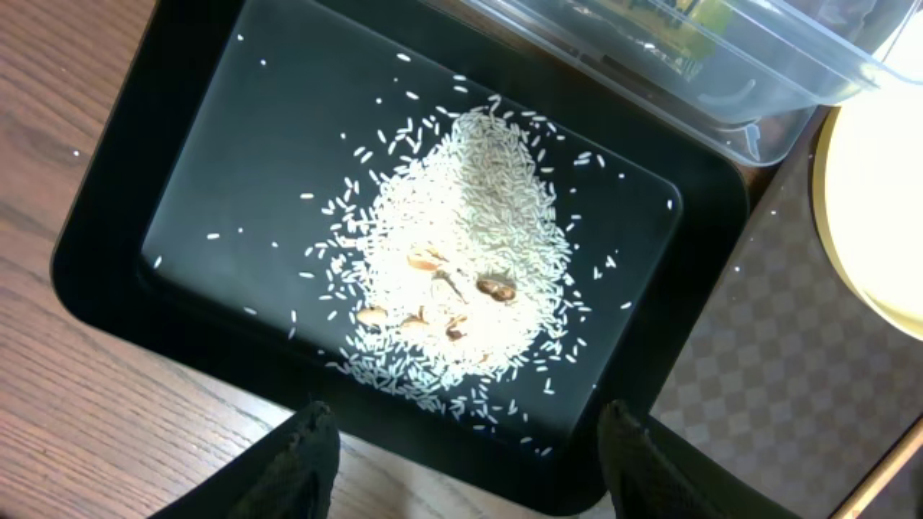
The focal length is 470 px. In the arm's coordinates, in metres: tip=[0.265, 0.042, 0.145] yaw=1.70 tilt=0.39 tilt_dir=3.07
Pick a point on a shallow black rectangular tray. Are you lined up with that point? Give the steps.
Shallow black rectangular tray: at (149, 307)
Going straight down, the gripper lands at: (439, 303)
Offset right in the image ≈ -0.144 m
Offset up in the image ≈ -0.001 m
Image right, in the arm's axes = (cos(yaw), sin(yaw)) = (cos(1.70), sin(1.70)) = (-0.129, 0.992)
Image up, in the arm's axes = (-sin(yaw), cos(yaw)) = (-0.992, -0.129)
Move = offset right × image right + offset up × image up = -0.144 × (-0.129, 0.992) + (-0.001) × (-0.992, -0.129) = (0.020, -0.143) m
New position = tip + move = (0.265, 0.042) + (0.020, -0.143) = (0.285, -0.101) m
Distance to move = √(0.020² + (-0.143)²) = 0.144 m
Lined up (within 0.02 m)? 0.144 ≥ 0.02, so no
